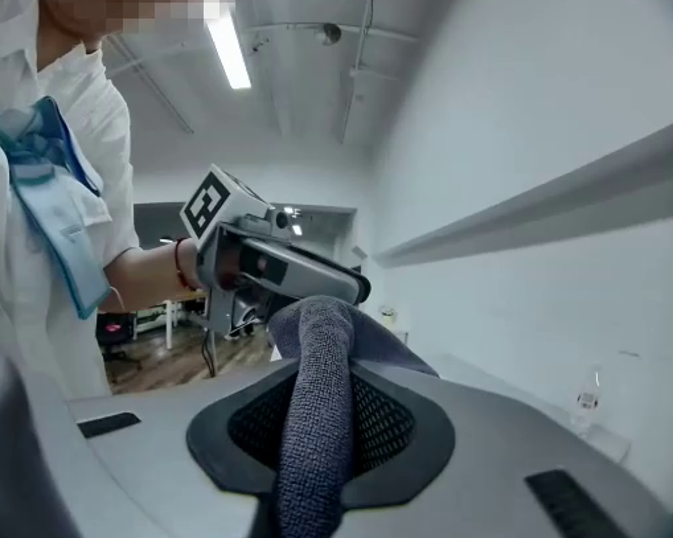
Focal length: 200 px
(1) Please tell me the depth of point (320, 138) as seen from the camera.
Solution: 2.527 m
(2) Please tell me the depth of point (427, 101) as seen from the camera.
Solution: 1.120 m
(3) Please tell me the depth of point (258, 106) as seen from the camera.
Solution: 1.908 m
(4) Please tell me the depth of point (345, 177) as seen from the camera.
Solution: 2.575 m
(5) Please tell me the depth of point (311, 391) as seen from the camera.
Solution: 0.074 m
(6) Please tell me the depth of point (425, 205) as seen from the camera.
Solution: 1.270 m
